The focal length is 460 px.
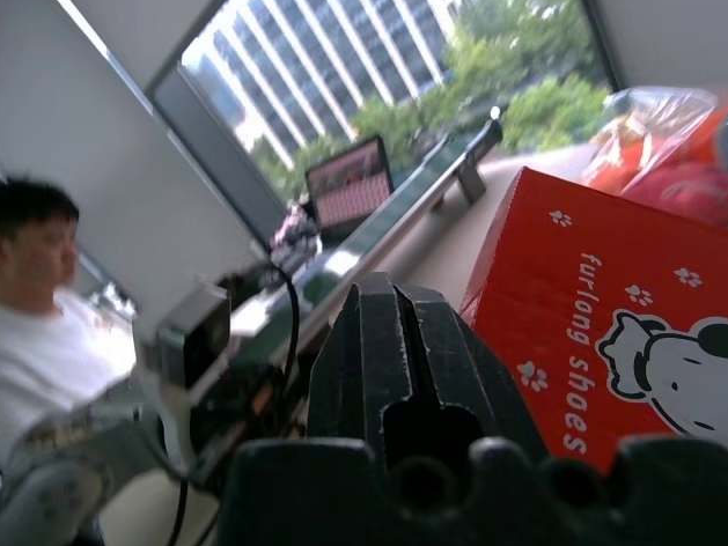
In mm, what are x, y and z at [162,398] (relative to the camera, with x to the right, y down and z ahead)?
(-103, 64, 233)

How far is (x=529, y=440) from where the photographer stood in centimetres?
6.4

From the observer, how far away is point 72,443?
0.965 feet

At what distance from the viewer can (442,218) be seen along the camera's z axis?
69.0 centimetres

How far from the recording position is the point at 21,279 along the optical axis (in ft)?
2.901

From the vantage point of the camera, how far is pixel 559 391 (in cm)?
12.1

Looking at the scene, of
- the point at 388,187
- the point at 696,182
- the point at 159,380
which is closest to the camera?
the point at 159,380

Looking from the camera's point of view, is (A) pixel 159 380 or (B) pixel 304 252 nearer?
(A) pixel 159 380

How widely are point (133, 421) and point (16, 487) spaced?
0.247 ft

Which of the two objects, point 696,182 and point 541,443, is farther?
point 696,182

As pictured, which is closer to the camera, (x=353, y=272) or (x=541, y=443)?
(x=541, y=443)

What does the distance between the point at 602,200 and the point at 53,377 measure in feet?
3.320

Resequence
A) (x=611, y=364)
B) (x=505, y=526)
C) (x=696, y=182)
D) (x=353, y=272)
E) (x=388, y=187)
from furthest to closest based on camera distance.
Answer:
(x=388, y=187) > (x=353, y=272) > (x=696, y=182) > (x=611, y=364) > (x=505, y=526)

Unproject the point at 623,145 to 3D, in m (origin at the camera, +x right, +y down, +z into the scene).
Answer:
(0.221, -0.109, 0.388)

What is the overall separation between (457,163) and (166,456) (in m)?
0.544

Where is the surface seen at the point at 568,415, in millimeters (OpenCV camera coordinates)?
(54, 38, 120)

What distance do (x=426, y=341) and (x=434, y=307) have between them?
0.011 meters

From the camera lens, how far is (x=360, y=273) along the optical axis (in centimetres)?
56.6

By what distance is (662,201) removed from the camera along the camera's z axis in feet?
1.084

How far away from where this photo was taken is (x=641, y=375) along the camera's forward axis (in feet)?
0.418

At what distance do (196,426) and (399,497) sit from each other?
0.227 m

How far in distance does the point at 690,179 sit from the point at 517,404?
0.340 meters

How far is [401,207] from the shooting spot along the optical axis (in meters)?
0.641
